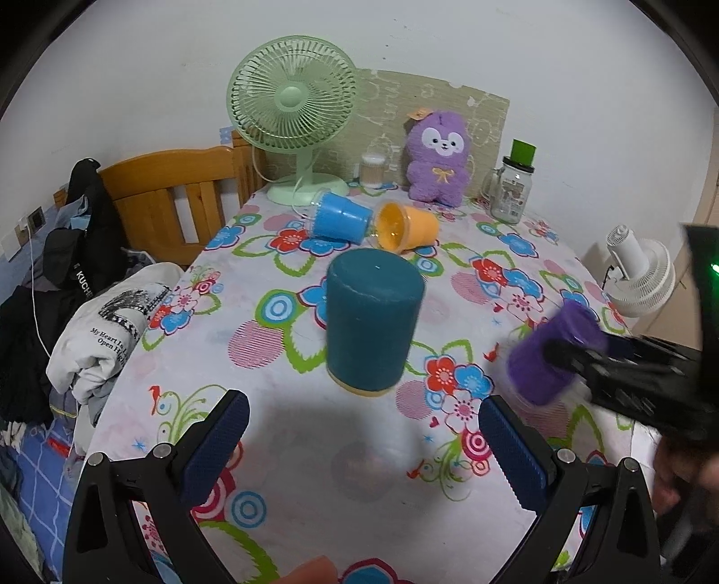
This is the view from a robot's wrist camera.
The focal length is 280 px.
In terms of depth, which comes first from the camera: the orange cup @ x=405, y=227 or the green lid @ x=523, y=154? The orange cup.
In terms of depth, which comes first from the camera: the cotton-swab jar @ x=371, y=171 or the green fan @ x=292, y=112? The green fan.
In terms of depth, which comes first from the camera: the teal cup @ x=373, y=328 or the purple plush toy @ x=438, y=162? The teal cup.
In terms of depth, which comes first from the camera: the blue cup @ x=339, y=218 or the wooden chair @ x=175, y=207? The blue cup.
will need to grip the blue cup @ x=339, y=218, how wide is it 7.6 centimeters.
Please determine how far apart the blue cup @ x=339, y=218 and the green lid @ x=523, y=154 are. 40.5 centimeters.
